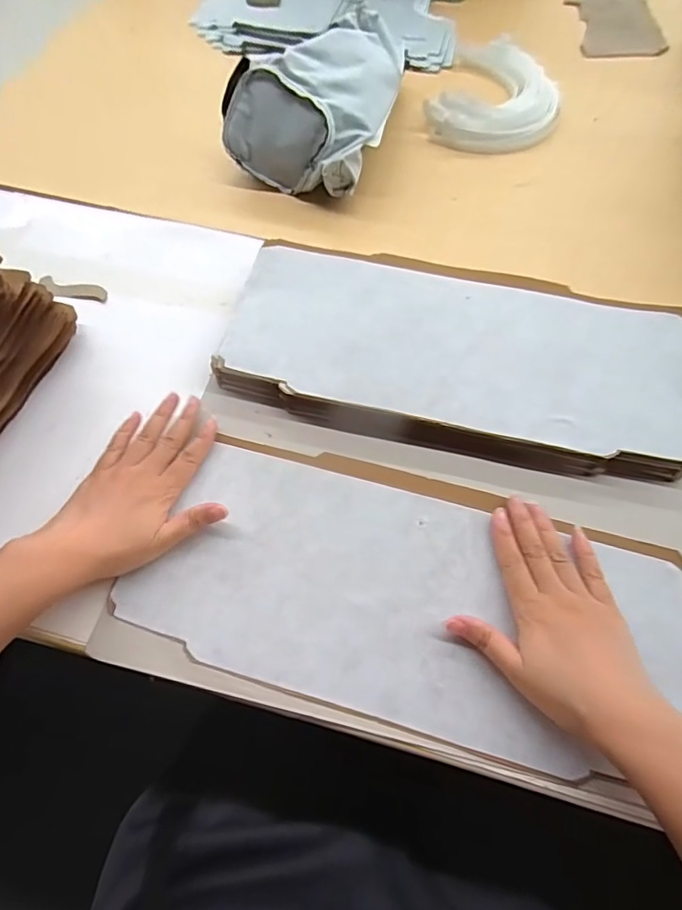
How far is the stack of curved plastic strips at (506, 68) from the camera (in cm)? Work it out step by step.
Edges: (424, 102), (560, 101)
Real size ≈ 18.7 cm
Size in the image = sqrt((560 - 424)^2 + (102 - 101)^2) = 136 px
Focal length ≈ 500 px
Depth = focal length * real size / size in the image = 500 * 18.7 / 136 = 68.8 cm
